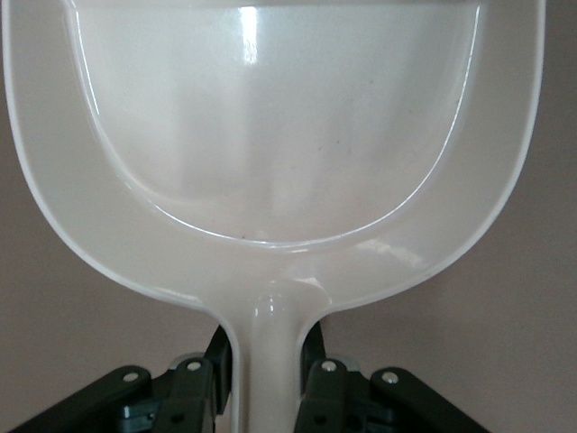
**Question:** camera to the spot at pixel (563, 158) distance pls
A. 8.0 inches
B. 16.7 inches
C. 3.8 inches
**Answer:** A. 8.0 inches

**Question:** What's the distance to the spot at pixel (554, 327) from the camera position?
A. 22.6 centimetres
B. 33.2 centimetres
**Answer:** A. 22.6 centimetres

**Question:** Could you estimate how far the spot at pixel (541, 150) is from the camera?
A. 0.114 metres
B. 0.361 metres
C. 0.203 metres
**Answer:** C. 0.203 metres

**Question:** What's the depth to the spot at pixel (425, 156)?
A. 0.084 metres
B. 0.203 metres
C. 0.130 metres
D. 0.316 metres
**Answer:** B. 0.203 metres

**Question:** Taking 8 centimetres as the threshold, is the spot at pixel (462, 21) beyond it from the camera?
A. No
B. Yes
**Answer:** B. Yes

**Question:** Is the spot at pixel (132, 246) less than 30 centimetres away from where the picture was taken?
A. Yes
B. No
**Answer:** A. Yes

